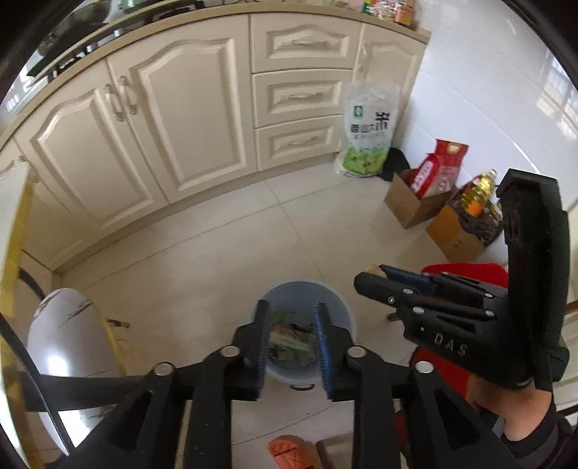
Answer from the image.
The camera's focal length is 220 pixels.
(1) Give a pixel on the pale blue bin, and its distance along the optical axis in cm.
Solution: (339, 307), 51 cm
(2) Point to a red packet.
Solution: (438, 169)
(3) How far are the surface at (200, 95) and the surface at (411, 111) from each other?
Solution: About 94 cm.
